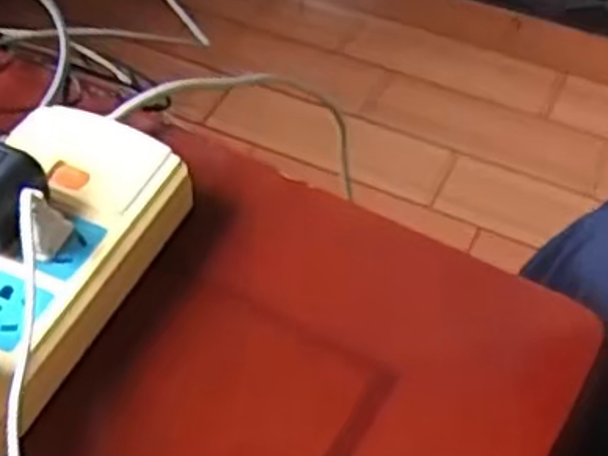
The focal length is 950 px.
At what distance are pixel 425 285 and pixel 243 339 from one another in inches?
3.72

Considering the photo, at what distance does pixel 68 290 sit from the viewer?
0.44 meters

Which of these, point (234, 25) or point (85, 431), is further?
point (234, 25)

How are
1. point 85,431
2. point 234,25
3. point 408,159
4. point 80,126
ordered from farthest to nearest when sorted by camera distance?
point 234,25
point 408,159
point 80,126
point 85,431

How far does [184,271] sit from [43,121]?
0.372 feet

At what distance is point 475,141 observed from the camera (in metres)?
1.23

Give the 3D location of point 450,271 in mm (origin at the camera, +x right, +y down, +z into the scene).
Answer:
(73, 22, 488)

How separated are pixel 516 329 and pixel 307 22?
40.06 inches

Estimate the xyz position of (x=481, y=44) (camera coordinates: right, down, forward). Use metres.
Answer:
(0.254, -0.264, 1.372)

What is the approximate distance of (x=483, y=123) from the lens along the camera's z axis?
1.26 metres

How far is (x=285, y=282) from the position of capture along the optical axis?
48.6cm

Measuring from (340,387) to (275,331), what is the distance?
44mm

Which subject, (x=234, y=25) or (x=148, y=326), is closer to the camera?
(x=148, y=326)

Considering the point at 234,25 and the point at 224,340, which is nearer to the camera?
the point at 224,340

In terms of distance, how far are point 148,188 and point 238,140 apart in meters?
0.76

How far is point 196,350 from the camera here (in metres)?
0.47

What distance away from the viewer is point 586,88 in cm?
131.4

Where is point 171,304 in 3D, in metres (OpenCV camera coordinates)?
(-0.068, 0.039, 0.484)

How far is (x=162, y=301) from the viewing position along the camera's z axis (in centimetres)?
48.5

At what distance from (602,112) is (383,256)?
88.2 cm

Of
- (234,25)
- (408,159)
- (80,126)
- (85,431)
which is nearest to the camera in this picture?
(85,431)

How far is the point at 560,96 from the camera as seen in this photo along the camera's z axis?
1301mm

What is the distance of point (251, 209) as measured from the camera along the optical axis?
20.25 inches
